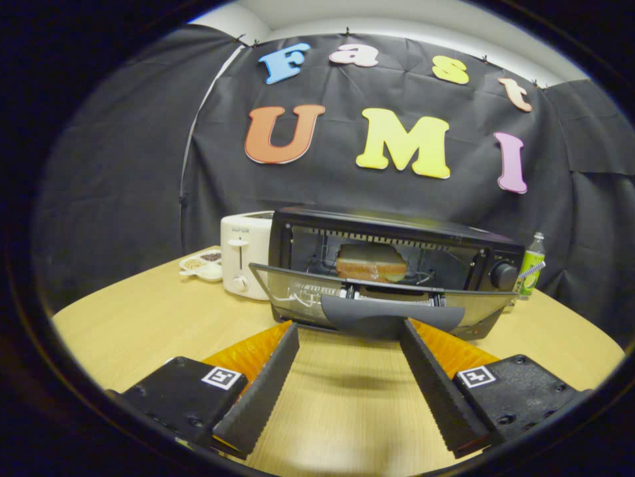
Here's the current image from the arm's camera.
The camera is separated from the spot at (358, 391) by 16.4 centimetres.
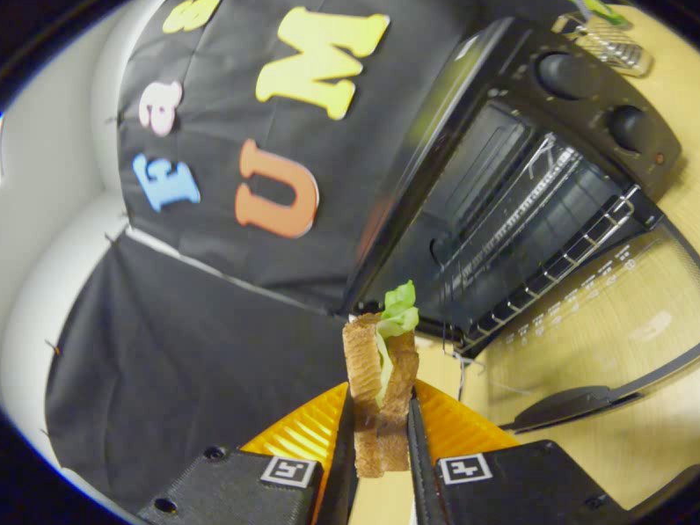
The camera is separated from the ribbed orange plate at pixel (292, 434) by 8.6 centimetres.
